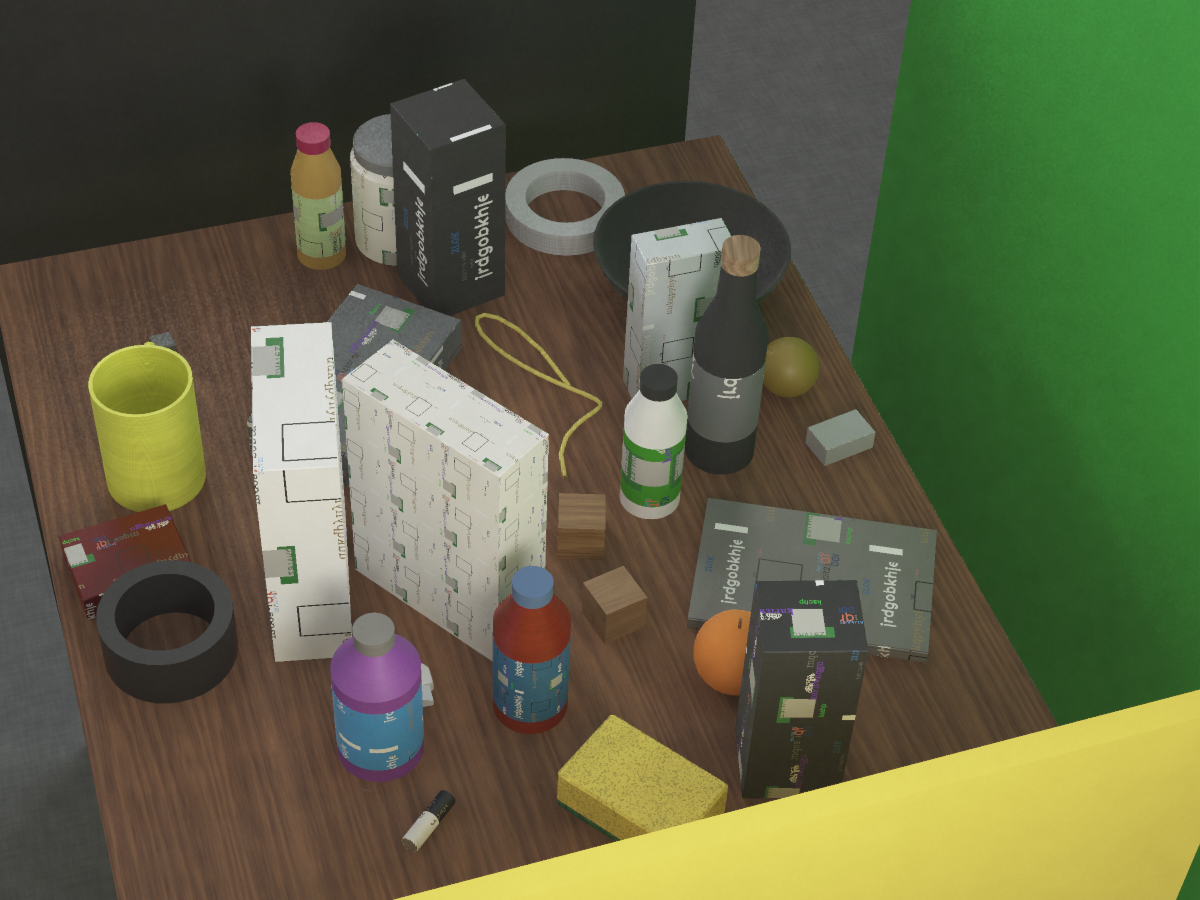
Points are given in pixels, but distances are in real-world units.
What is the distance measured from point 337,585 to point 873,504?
1.560 feet

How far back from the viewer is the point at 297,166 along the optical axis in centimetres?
195.0

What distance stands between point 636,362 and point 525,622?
0.36 metres

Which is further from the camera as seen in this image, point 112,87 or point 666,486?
point 112,87

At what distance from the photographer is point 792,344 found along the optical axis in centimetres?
190.1

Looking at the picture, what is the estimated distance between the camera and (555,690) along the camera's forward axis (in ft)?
5.39

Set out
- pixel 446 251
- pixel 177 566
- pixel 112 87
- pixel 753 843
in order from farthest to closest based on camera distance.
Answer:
pixel 112 87 → pixel 446 251 → pixel 177 566 → pixel 753 843

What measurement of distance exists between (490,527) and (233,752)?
0.870 ft

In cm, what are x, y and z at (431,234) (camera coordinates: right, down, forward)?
(-14.7, -18.8, 190.7)

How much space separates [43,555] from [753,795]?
5.278 ft

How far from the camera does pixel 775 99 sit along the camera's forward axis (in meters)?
3.73

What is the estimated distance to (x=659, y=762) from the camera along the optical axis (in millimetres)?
1609

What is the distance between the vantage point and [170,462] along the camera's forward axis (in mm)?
1777

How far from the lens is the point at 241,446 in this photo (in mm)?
1868

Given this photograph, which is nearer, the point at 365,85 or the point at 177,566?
the point at 177,566

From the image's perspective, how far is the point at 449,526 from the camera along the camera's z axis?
1641 mm

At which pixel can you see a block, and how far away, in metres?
[614,604], 1.715 metres

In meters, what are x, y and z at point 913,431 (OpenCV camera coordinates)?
(0.341, -0.020, 2.376)
